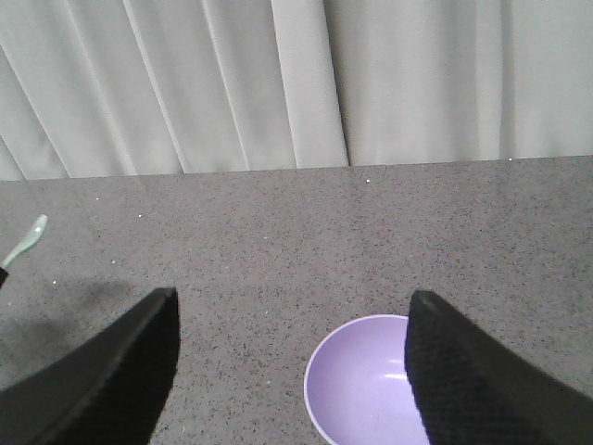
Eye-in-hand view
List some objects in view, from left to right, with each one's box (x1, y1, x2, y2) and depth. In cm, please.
white curtain: [0, 0, 593, 180]; 84.5 cm
purple plate: [304, 314, 429, 445]; 40.4 cm

